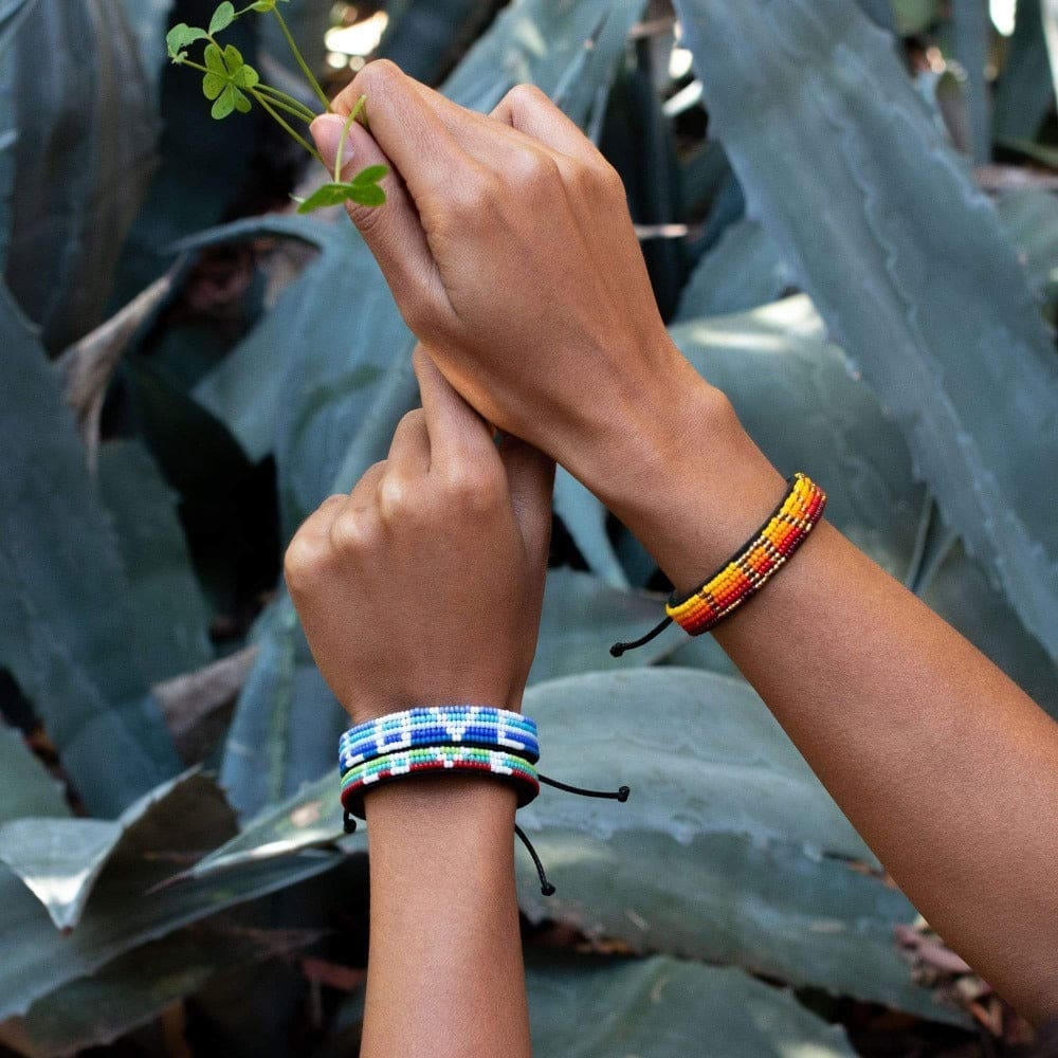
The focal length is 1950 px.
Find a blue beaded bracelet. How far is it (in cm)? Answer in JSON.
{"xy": [450, 754], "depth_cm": 55.6}
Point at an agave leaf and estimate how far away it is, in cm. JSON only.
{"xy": [707, 837], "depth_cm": 84.9}
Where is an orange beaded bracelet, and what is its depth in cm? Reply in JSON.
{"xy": [745, 565], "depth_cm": 56.5}
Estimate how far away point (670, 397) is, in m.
0.586
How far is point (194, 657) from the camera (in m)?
1.104
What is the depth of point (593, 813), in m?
0.739
